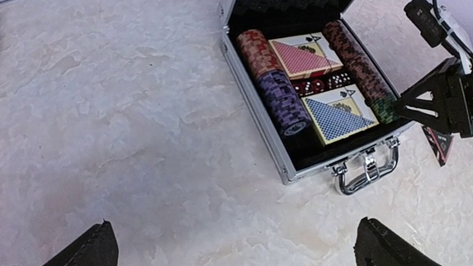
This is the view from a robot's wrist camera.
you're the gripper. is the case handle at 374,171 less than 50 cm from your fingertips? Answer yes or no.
Yes
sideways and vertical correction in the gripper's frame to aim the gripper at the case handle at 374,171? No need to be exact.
Aligning the claw with the case handle at 374,171 in the end effector's frame takes 0.17 m right and 0.13 m down.
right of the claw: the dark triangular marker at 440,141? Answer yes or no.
Yes
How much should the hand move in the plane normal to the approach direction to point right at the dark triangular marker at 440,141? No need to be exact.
It's 0.31 m right and 0.13 m down in the gripper's frame.
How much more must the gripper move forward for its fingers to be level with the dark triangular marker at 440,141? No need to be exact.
0.23 m ahead.
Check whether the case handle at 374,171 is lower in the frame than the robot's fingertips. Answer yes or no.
No.
